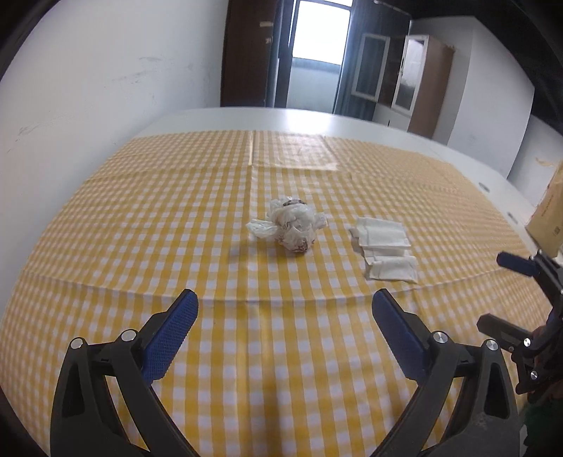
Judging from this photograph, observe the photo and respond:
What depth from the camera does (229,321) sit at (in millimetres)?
179

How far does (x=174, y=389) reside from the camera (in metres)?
0.123

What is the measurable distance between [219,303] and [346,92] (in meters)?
3.350

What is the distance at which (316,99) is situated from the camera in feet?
9.697

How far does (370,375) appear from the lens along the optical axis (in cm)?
14.9

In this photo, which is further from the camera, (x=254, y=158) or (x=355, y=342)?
(x=254, y=158)

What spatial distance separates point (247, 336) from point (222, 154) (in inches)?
14.92

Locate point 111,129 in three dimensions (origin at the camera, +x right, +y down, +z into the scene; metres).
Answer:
(-0.520, -0.313, 0.438)

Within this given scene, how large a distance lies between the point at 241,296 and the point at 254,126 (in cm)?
55.9

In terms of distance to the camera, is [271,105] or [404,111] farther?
[271,105]

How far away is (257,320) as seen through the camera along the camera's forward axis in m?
0.183

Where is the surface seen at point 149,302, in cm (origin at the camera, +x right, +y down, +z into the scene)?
(-13.4, 6.9, 17.7)

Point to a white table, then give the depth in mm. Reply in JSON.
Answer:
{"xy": [317, 118], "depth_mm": 772}

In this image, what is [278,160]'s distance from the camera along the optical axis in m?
0.424

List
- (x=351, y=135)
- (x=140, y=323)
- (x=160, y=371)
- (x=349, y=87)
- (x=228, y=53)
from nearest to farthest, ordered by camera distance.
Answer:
1. (x=160, y=371)
2. (x=140, y=323)
3. (x=351, y=135)
4. (x=228, y=53)
5. (x=349, y=87)

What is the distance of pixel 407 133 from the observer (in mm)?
918

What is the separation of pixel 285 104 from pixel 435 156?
2.769 m

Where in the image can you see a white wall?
[88,88]

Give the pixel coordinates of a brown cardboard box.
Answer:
(549, 218)

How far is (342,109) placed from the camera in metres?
2.760

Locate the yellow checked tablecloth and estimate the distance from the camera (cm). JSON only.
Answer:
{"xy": [176, 229], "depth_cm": 25.4}

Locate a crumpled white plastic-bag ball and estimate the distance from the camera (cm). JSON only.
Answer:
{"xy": [294, 227], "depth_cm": 22.7}
